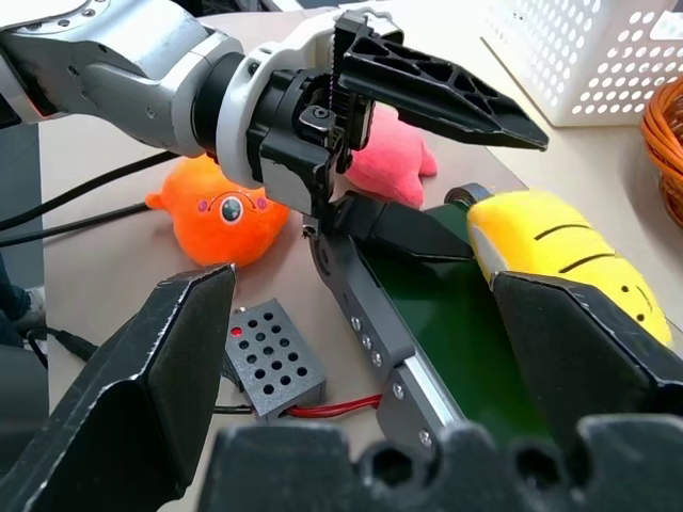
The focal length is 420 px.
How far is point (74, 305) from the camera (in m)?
0.26
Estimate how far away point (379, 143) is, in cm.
31.7
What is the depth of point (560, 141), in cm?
41.4
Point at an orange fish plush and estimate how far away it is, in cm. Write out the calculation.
Position in the image: (219, 220)
Opposite edges: (164, 179), (265, 252)
Apparent size = √((265 - 164)² + (252 - 179)²) = 125 px
Physical size ≈ 8.8 cm
Depth = focal length · physical size / apparent size = 420 · 8.8 / 125 = 29.6 cm
